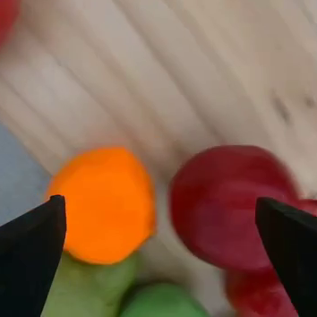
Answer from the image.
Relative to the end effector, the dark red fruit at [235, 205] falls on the right.
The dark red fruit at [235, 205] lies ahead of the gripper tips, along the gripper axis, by 0.043 metres.
